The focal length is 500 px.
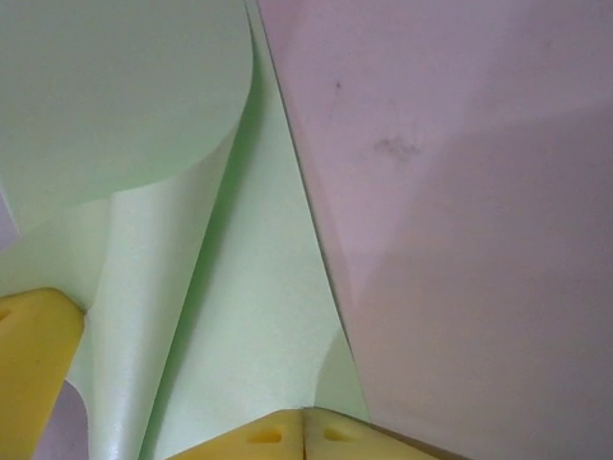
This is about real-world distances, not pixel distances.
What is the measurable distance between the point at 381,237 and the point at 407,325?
13 mm

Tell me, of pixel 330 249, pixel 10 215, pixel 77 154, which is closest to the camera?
pixel 330 249

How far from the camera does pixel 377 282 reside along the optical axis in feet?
0.234

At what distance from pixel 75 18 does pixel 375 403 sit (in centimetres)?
8.6

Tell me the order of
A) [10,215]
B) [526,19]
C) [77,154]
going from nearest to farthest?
1. [526,19]
2. [77,154]
3. [10,215]

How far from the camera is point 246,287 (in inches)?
3.43

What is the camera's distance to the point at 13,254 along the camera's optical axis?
0.345 feet

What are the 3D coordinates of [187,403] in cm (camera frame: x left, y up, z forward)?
(2.7, -4.0, 11.3)

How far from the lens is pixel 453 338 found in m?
0.067

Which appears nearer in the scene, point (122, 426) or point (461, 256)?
point (461, 256)

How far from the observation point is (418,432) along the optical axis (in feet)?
0.248

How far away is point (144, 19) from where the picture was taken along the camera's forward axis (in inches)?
3.22

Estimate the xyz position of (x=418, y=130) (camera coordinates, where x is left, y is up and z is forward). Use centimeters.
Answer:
(-1.3, 1.2, 6.1)

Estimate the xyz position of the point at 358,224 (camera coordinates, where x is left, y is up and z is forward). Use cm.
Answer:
(-0.7, 0.1, 7.0)

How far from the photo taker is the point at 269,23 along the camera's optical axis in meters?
0.068

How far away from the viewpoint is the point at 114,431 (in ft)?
0.406

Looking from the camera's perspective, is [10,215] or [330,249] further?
[10,215]

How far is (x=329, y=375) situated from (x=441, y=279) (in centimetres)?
2.8

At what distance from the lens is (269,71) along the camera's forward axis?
71mm

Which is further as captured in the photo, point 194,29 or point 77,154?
point 77,154

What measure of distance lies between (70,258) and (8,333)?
2.0cm

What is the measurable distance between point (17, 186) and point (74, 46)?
0.052 m

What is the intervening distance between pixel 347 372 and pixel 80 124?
0.072m
